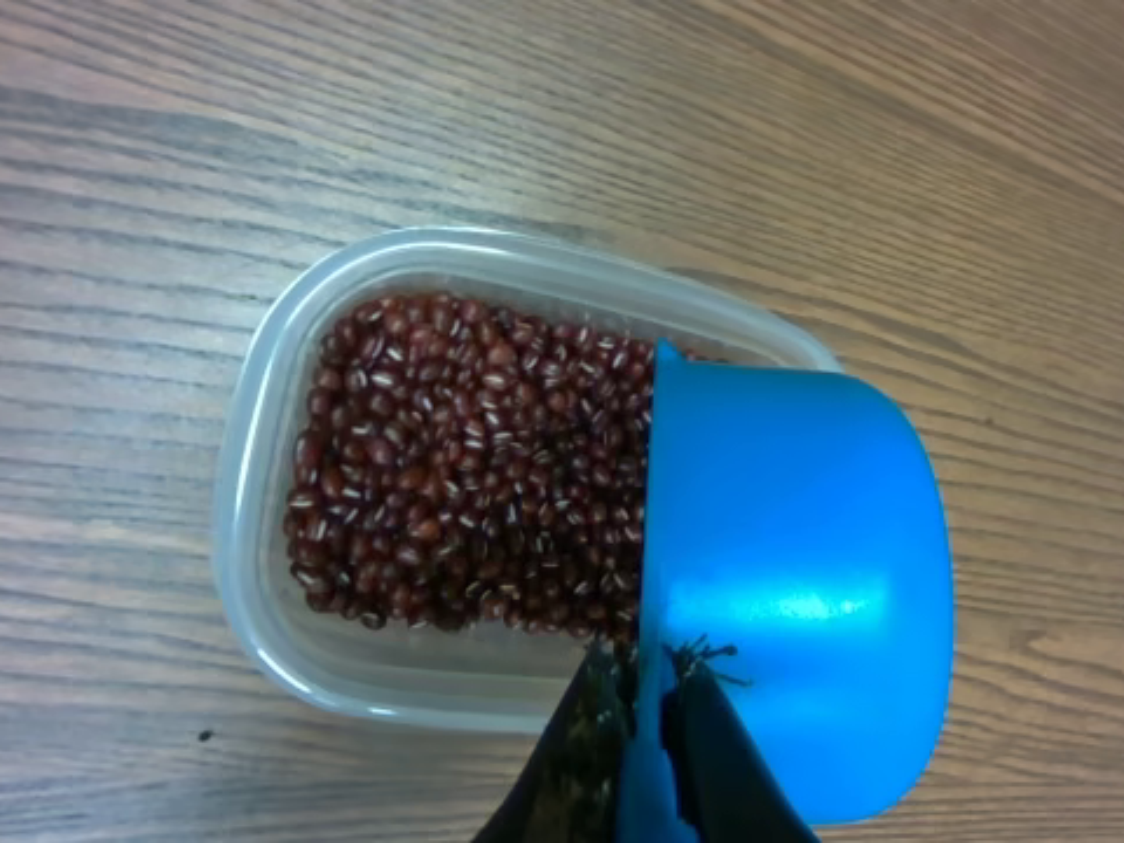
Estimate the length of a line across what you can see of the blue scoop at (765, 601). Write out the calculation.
Physical size ≈ 4.3 cm
Opposite edges: (644, 591), (952, 617)
Size in pixels = √((952 − 644)² + (617 − 591)²) = 309 px
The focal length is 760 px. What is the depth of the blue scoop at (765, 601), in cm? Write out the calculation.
Distance from the camera = focal length × physical size / size in pixels = 760 × 4.3 / 309 = 10.6 cm
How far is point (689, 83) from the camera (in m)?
0.27
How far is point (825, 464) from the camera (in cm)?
11.1
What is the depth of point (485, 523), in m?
0.21
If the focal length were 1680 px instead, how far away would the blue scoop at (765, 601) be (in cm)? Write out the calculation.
Distance from the camera = focal length × physical size / size in pixels = 1680 × 4.3 / 309 = 23.4 cm
